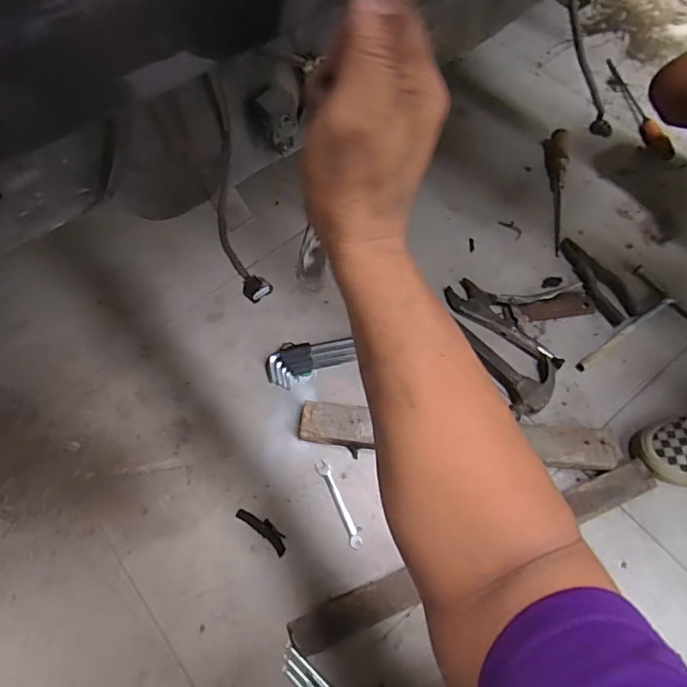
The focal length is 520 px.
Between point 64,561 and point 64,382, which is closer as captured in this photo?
point 64,561

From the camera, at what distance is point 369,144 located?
0.761 ft

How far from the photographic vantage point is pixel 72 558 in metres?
0.744

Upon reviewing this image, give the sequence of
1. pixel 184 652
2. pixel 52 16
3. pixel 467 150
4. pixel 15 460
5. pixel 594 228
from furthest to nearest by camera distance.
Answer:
pixel 467 150, pixel 594 228, pixel 15 460, pixel 184 652, pixel 52 16

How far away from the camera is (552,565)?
0.265 meters

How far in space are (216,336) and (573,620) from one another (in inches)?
29.19

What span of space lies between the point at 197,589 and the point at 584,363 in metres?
0.667

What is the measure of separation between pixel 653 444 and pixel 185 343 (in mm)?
741

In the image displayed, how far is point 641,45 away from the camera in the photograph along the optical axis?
3.590 feet

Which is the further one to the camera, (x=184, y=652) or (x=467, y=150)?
(x=467, y=150)

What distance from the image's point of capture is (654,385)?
787mm

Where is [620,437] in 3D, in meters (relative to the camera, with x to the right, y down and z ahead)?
(0.410, 0.139, 0.764)

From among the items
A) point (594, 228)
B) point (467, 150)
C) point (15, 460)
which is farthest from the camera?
point (467, 150)

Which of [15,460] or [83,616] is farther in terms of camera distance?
[15,460]

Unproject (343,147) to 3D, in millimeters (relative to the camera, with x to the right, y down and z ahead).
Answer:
(0, -88, 232)

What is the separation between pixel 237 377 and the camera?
85.1 centimetres

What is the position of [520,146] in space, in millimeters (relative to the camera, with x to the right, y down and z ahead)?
(344, -385, 1005)

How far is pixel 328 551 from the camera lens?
0.725 meters

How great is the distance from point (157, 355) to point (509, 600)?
0.741 m

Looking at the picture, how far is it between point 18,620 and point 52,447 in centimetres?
24.0

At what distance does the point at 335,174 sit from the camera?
0.240 m

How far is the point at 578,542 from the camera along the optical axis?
277mm

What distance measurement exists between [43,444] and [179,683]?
0.408 metres
